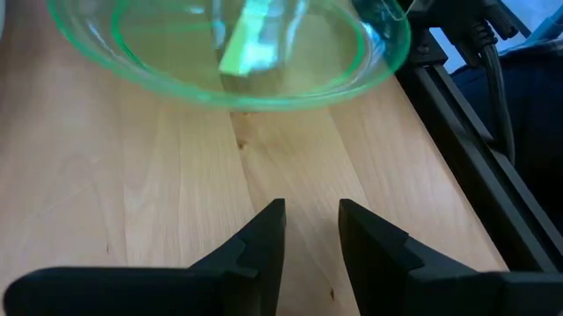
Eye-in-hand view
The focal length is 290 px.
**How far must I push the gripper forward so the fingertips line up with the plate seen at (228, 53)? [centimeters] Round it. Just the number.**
6

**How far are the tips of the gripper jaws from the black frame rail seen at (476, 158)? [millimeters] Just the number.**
83

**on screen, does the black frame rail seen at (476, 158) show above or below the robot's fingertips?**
above

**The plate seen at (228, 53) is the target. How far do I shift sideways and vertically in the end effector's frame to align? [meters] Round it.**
0.04 to the left, then 0.06 up

